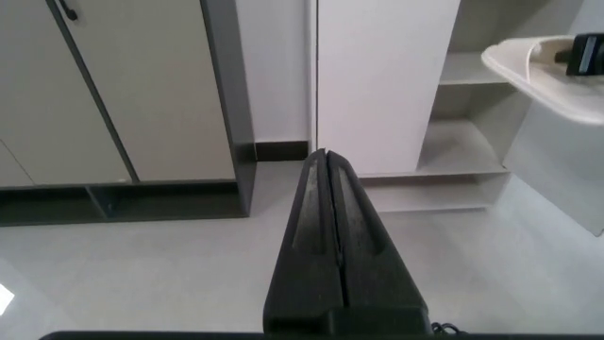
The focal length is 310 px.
Q1. Point to the floor.
A1. (142, 255)

Q2. Distance of the can at (71, 289) from the lens (cm)? No need to be exact.
A2. Not in frame.

Q3. what is distance of the surface at (235, 259) to the camera
Use cm. No need to be exact.
A3. Roughly 74 cm.

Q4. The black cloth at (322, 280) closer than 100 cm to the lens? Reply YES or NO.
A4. Black cloth not found.

